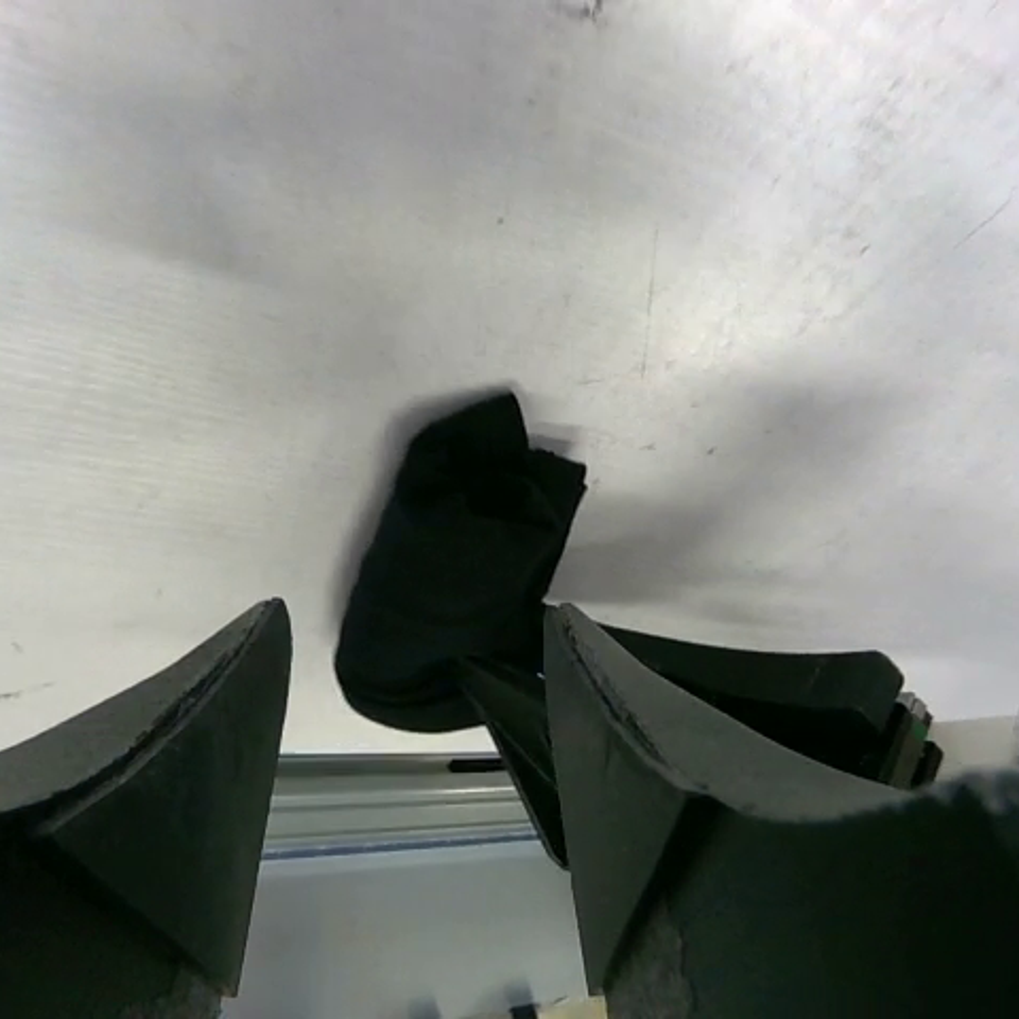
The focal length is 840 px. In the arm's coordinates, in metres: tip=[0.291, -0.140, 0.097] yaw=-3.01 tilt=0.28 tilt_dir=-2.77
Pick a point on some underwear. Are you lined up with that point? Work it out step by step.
Underwear: pixel (453, 557)
Spot straight below the gripper: (339, 347)
Error right in the image ~ 0.022 m
Error up in the image ~ -0.059 m
Image right, in the arm's axes = (cos(yaw), sin(yaw)) = (cos(-3.01), sin(-3.01)) = (-0.991, -0.131)
Image up, in the arm's axes = (-sin(yaw), cos(yaw)) = (0.131, -0.991)
Move = error right * image right + error up * image up = 0.022 * (-0.991, -0.131) + (-0.059) * (0.131, -0.991) = (-0.030, 0.056) m
Target = tip + move = (0.291, -0.140) + (-0.030, 0.056) = (0.261, -0.084) m
Distance to move = sqrt((-0.030)**2 + 0.056**2) = 0.064 m
Lined up (within 0.02 m)? 0.064 >= 0.02, so no
